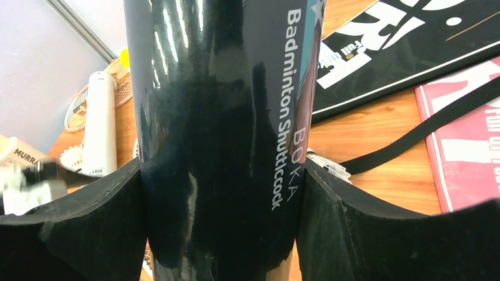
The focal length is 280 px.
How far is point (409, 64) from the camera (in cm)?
38.1
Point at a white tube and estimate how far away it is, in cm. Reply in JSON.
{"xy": [99, 147], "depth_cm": 56.1}
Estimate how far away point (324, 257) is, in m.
0.083
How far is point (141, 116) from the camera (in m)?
0.094
